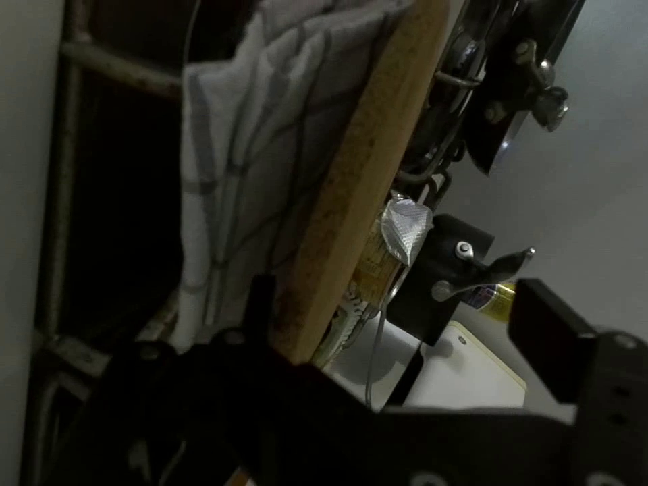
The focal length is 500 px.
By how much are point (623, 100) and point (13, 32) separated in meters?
0.744

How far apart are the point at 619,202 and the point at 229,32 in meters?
0.690

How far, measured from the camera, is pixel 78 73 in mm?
125

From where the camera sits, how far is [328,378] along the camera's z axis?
0.316 feet

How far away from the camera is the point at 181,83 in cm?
11.7

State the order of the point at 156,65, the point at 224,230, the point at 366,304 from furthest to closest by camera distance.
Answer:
1. the point at 366,304
2. the point at 224,230
3. the point at 156,65

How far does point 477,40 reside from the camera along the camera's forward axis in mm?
486

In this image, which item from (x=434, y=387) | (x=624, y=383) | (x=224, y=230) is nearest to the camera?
(x=624, y=383)

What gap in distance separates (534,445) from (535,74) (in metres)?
0.425

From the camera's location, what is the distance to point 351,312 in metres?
0.465

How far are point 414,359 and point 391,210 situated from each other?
424 millimetres

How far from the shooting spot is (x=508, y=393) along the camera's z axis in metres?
0.798

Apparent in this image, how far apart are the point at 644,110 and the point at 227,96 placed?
0.719 meters

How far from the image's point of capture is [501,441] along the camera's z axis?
0.294 ft

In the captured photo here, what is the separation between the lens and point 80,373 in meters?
0.175

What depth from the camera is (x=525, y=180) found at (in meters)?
0.748

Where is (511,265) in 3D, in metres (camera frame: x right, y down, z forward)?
(0.164, 0.020, 0.443)

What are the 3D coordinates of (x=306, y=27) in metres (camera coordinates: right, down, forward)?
(-0.005, -0.059, 0.136)

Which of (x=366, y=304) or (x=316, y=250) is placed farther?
(x=366, y=304)

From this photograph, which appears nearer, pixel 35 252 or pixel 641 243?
pixel 35 252

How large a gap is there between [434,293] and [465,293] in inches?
3.52

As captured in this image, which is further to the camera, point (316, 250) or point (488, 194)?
point (488, 194)

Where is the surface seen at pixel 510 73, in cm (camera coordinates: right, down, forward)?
(16.9, -15.4, 45.9)
